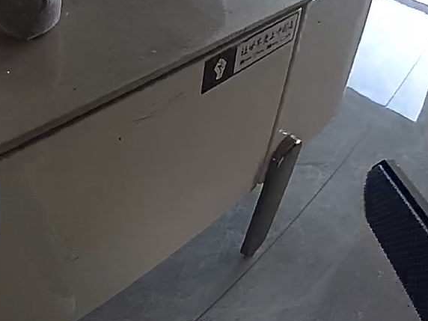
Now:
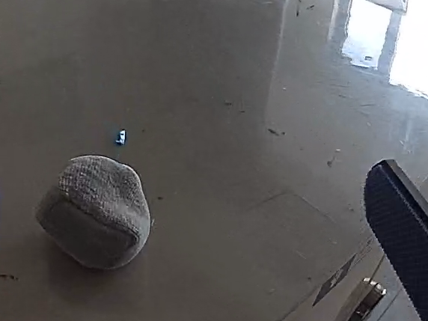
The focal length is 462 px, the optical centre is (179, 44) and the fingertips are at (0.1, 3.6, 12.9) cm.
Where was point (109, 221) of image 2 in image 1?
out of view
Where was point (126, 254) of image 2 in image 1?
[41, 18]
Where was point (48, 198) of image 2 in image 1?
out of view
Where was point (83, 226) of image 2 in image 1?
out of view
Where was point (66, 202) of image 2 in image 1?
out of view
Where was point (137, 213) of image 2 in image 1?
out of view
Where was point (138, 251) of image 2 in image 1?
[53, 22]
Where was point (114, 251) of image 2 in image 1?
[31, 13]
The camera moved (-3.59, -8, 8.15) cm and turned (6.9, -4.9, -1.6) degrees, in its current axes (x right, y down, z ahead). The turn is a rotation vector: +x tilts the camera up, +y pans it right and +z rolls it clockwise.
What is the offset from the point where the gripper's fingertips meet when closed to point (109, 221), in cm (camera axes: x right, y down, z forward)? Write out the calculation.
Same point in image 1: out of view, so can't triangulate
Estimated depth ≈ 18.7 cm
Right of the camera ≈ -3.0 cm
Down from the camera ≈ 7.6 cm
Offset = (right, down, depth) − fingertips = (-3.0, 7.6, 18.7) − (0.1, 3.6, 12.9) = (-3.1, 4.0, 5.8) cm
Between the fingers? no
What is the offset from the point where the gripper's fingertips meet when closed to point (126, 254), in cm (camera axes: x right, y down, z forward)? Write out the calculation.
Same point in image 1: (41, 18)
Lens distortion: too large to triangulate
Estimated depth ≈ 19.2 cm
Right of the camera ≈ -2.4 cm
Down from the camera ≈ 9.4 cm
Offset = (right, down, depth) − fingertips = (-2.4, 9.4, 19.2) − (0.1, 3.6, 12.9) = (-2.5, 5.8, 6.3) cm
Between the fingers? no
